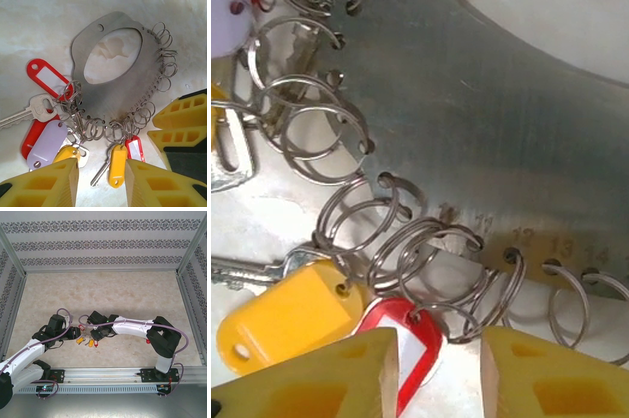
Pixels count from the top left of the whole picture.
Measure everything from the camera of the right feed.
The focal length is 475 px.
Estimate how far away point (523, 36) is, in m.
0.114
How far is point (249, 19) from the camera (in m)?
0.124
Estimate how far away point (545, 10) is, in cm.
11.3
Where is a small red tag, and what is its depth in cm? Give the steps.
Pixel: (411, 349)
Edge pixels: (383, 299), (423, 383)
Apparent size = sqrt((423 - 383)^2 + (383 - 299)^2) = 93 px
True size ≈ 2.4 cm
Depth = focal length * true size / apparent size = 475 * 2.4 / 93 = 12.3 cm
